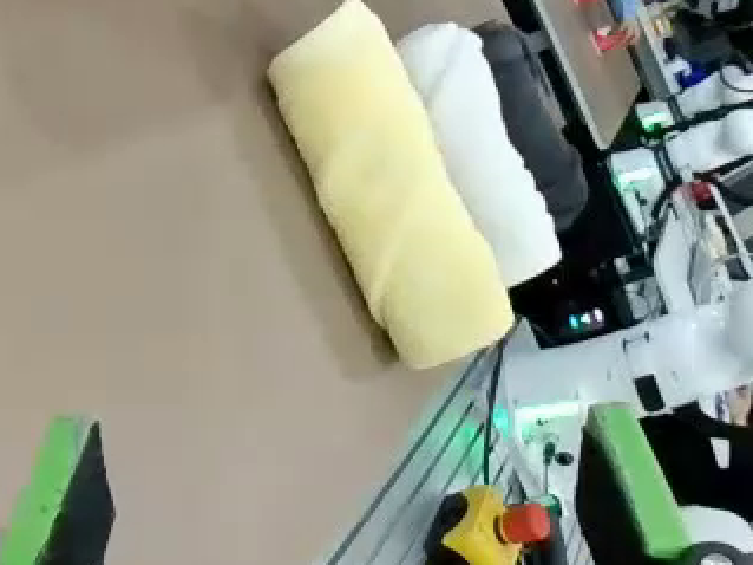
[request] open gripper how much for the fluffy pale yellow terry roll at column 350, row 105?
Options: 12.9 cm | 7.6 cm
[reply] 7.6 cm
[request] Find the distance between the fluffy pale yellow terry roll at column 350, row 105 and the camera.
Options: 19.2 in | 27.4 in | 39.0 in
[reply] 19.2 in
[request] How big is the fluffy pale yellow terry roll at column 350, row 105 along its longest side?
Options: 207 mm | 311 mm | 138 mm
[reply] 207 mm
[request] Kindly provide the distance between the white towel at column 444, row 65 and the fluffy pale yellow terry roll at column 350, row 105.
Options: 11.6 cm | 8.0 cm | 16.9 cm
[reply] 16.9 cm
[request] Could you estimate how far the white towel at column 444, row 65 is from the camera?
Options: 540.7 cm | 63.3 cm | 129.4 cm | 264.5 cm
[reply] 63.3 cm
